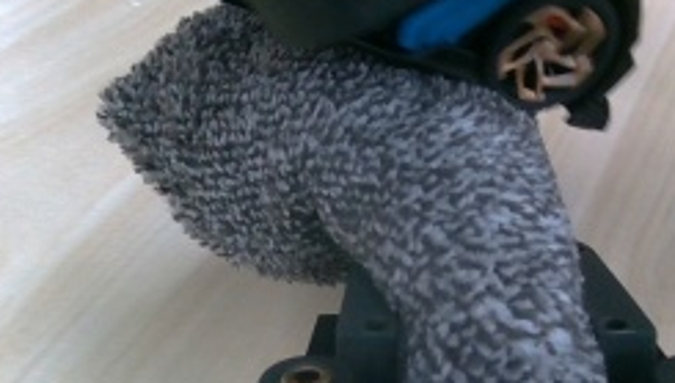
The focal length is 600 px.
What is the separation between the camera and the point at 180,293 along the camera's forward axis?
166 millimetres

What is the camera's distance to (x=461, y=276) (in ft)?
0.237

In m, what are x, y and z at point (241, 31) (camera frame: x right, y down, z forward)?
(-0.015, -0.026, 0.102)

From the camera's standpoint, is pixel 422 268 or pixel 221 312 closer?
pixel 422 268

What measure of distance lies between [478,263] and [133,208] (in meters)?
0.130

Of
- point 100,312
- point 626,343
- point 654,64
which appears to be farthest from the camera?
point 654,64

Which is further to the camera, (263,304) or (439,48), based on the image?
(263,304)

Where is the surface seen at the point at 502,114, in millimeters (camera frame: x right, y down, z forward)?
(24, -11, 85)

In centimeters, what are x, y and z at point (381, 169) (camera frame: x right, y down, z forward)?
(0.6, -0.3, 8.4)

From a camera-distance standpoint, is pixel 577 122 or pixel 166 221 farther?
pixel 166 221

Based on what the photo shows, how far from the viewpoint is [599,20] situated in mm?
86

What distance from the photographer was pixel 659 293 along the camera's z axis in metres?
0.186

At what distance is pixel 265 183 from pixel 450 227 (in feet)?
0.116

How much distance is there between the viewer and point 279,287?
170 millimetres

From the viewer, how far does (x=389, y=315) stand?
0.079 metres

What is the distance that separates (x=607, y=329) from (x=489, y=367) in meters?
0.020

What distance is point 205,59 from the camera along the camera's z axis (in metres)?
0.103

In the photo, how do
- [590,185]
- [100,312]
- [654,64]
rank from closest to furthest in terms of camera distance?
[100,312]
[590,185]
[654,64]

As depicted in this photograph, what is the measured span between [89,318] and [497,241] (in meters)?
0.122

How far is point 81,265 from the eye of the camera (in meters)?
0.167

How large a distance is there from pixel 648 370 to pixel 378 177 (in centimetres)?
4.4

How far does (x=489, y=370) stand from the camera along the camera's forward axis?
0.065 meters

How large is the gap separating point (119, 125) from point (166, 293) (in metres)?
0.065
